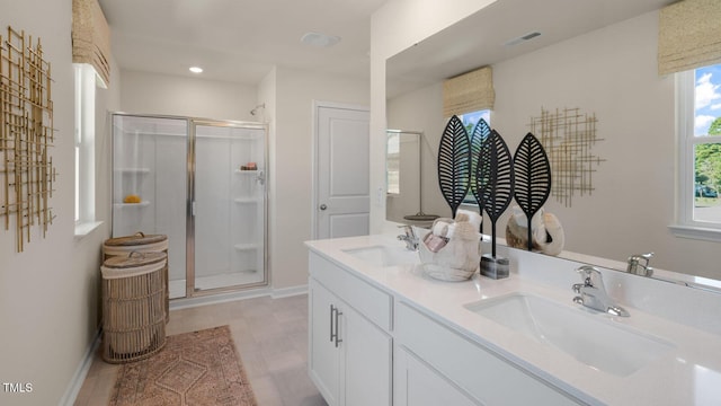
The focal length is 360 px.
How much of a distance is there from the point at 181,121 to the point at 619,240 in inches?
145

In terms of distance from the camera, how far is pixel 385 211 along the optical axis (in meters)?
2.47

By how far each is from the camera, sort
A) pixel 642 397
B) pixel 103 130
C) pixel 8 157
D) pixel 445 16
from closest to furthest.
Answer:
pixel 642 397
pixel 8 157
pixel 445 16
pixel 103 130

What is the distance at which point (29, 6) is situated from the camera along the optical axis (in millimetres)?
1438

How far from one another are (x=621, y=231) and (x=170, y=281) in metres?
3.85

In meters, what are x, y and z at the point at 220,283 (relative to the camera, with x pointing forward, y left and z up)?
(3.86, 1.49, -0.86)

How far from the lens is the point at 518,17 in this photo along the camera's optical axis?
1.47 meters

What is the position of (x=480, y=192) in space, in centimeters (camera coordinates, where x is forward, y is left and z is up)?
(161, -53, 5)

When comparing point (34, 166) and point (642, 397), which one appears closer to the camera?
point (642, 397)

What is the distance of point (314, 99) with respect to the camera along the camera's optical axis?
395 cm

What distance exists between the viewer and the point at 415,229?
2.13 metres

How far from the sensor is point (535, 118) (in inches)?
55.5

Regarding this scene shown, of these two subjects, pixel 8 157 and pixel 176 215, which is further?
pixel 176 215

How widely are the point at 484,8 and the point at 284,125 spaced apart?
2.59m

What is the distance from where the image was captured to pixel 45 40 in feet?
5.35

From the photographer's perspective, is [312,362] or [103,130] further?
[103,130]

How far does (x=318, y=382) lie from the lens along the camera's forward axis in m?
1.95

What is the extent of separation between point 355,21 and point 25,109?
6.77 ft

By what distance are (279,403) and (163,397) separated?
67cm

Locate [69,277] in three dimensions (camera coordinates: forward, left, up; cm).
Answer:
(201, 162, -42)

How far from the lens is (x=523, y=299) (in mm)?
1240

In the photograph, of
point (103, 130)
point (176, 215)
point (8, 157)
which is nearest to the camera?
point (8, 157)

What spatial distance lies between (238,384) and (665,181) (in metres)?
2.31
